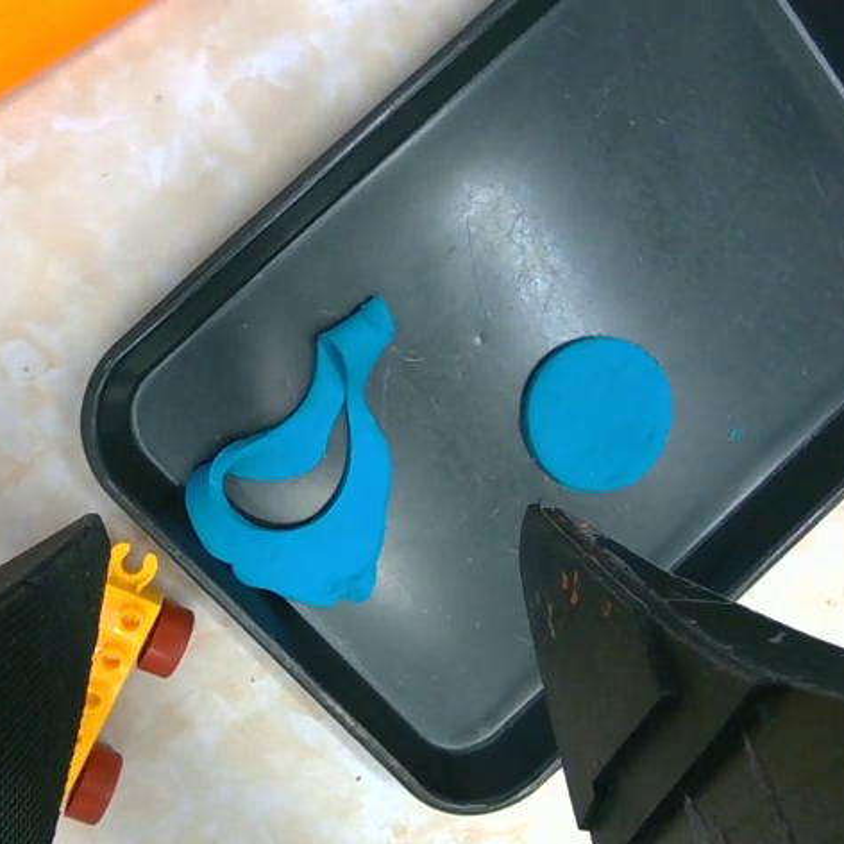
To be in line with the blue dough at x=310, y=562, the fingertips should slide 0.6 cm to the left.
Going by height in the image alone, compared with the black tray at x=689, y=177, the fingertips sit lower.
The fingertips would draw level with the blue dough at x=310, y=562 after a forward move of 7.4 cm.
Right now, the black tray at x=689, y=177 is 25.3 cm from the gripper tips.
